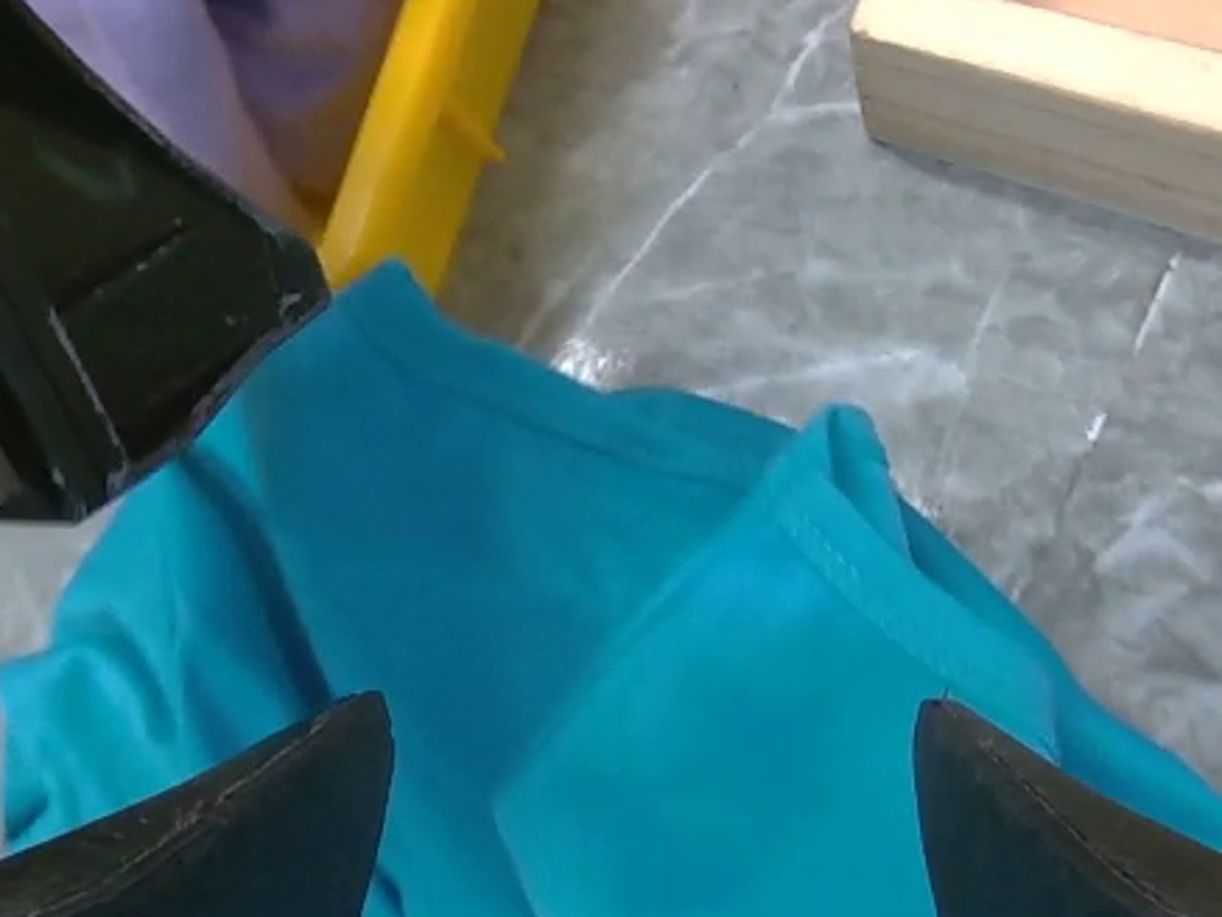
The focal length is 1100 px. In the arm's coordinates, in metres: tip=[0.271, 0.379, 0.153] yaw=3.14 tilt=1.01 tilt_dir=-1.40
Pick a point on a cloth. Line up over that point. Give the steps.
Cloth: pixel (652, 622)
Spot straight below the gripper: (762, 720)
Gap right in the image ≈ -0.021 m
Gap up in the image ≈ 0.020 m
Image right, in the arm's axes = (cos(yaw), sin(yaw)) = (cos(3.14), sin(3.14)) = (-1.000, 0.002)
Image up, in the arm's axes = (-sin(yaw), cos(yaw)) = (-0.002, -1.000)
Move = gap right × image right + gap up × image up = -0.021 × (-1.000, 0.002) + 0.020 × (-0.002, -1.000) = (0.021, -0.020) m
Goal = tip + move = (0.271, 0.379) + (0.021, -0.020) = (0.292, 0.359) m
Length of the move = √(0.021² + (-0.020)²) = 0.029 m
Lined up to begin with (within 0.02 m)? 0.029 ≥ 0.02, so no
